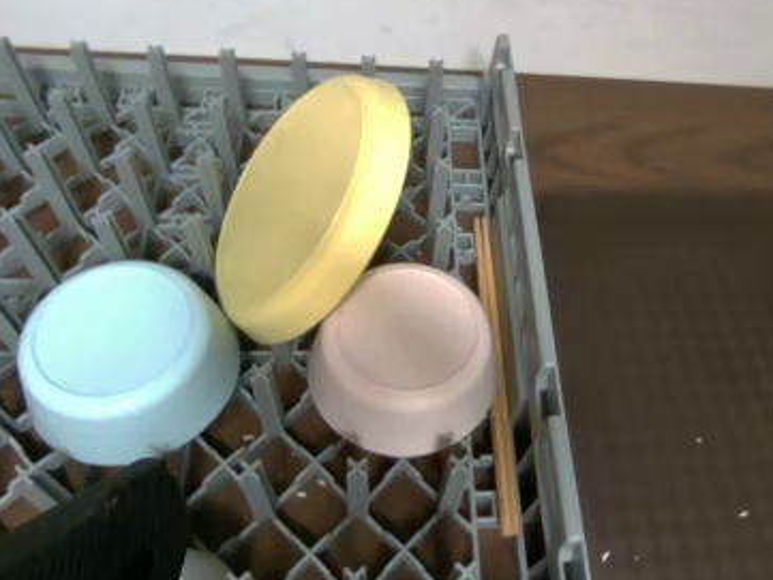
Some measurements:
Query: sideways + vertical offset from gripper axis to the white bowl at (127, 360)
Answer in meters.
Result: left by 0.190 / down by 0.143
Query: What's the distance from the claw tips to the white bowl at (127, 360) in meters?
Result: 0.334
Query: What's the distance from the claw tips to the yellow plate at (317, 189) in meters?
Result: 0.328
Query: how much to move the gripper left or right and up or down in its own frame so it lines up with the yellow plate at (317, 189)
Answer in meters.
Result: left by 0.095 / down by 0.072
